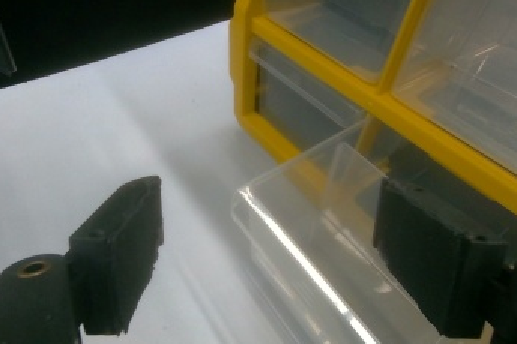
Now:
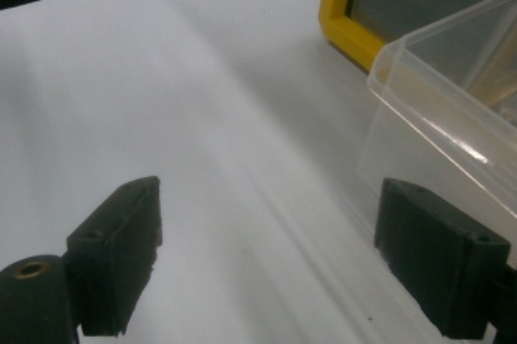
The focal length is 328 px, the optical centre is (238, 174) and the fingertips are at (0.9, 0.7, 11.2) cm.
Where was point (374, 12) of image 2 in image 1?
[278, 108]
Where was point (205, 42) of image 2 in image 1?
[140, 131]
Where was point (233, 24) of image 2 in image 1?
[166, 113]
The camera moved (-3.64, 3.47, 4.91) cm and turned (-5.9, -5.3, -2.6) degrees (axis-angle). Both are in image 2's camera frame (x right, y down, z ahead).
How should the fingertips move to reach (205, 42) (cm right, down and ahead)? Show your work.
Match in image 1: (140, 131)
Lens distortion: small
With the camera's turn undone = (140, 131) rotated by (5.9, 5.3, 2.6) degrees = (173, 94)
Disparity in y = 94 − 42 = 52 px
Pixels from centre = 94 − 174 = -80 px
Depth = (focal length × move down − pixels from centre × move ahead) ÷ disparity = (328 × 3.47 − (-80) × 4.91) ÷ 52 = (1138.16 − (-392.8)) ÷ 52 = 1530.96 ÷ 52 = 29.4 cm
Right of the camera = (x − centre x) × depth ÷ focal length = (205 − 238) × 29.4 ÷ 328 = -3.0 cm
Down from the camera = (y − centre y) × depth ÷ focal length = (42 − 174) × 29.4 ÷ 328 = -11.8 cm
Offset = (right, down, depth) − fingertips = (-3.0, -11.8, 29.4) − (0.9, 0.7, 11.2) = (-3.9, -12.5, 18.2) cm
Between the fingers? no
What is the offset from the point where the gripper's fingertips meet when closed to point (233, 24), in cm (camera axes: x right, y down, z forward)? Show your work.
Match in image 1: (166, 113)
Lens distortion: small
With the camera's turn undone = (166, 113) rotated by (5.9, 5.3, 2.6) degrees = (199, 76)
Disparity in y = 76 − 24 = 52 px
Pixels from centre = 76 − 174 = -98 px
Depth = (focal length × move down − pixels from centre × move ahead) ÷ disparity = (328 × 3.47 − (-98) × 4.91) ÷ 52 = (1138.16 − (-481.18)) ÷ 52 = 1619.34 ÷ 52 = 31.1 cm
Right of the camera = (x − centre x) × depth ÷ focal length = (233 − 238) × 31.1 ÷ 328 = -0.5 cm
Down from the camera = (y − centre y) × depth ÷ focal length = (24 − 174) × 31.1 ÷ 328 = -14.2 cm
Offset = (right, down, depth) − fingertips = (-0.5, -14.2, 31.1) − (0.9, 0.7, 11.2) = (-1.4, -14.9, 19.9) cm
Between the fingers? no
